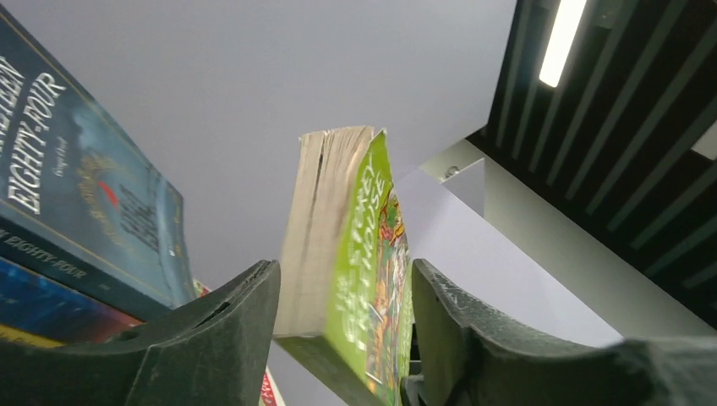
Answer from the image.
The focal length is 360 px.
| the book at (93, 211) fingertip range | 162 mm |
